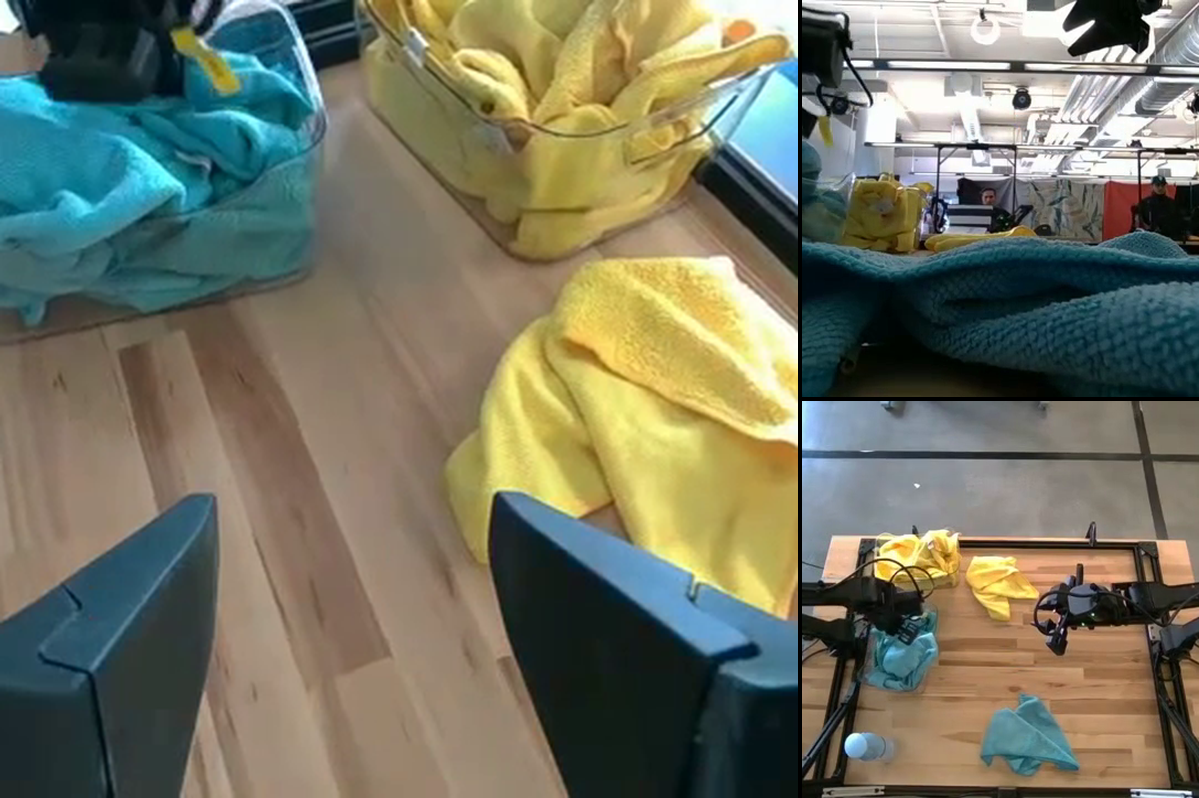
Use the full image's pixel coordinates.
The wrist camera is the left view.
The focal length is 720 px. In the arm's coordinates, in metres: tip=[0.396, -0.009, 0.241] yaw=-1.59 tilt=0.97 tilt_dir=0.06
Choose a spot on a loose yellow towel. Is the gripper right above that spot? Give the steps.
Loose yellow towel: at (683, 422)
Spot straight below the gripper: (383, 765)
Gap right in the picture ~ 0.162 m
Gap up in the picture ~ 0.153 m
Picture right, in the arm's axes = (cos(yaw), sin(yaw)) = (cos(-1.59), sin(-1.59)) = (-0.019, -1.000)
Picture up, in the arm's axes = (-sin(yaw), cos(yaw)) = (1.000, -0.019)
Move = gap right * picture right + gap up * picture up = 0.162 * (-0.019, -1.000) + 0.153 * (1.000, -0.019) = (0.150, -0.165) m
Target = tip + move = (0.396, -0.009) + (0.150, -0.165) = (0.546, -0.174) m
Length of the move = sqrt(0.150**2 + (-0.165)**2) = 0.223 m
Lined up (within 0.02 m)? 0.223 >= 0.02, so no
